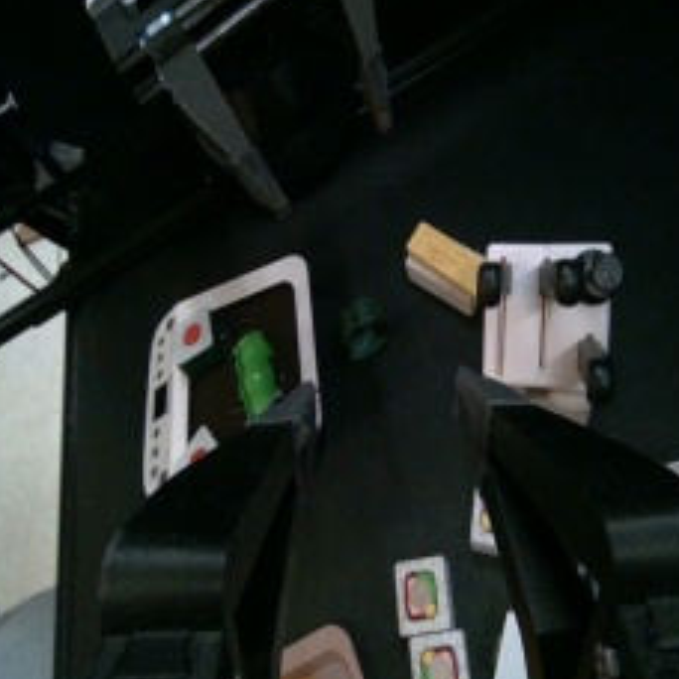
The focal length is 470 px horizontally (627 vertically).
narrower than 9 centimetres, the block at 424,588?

yes

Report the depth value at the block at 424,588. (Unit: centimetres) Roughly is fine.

33 centimetres

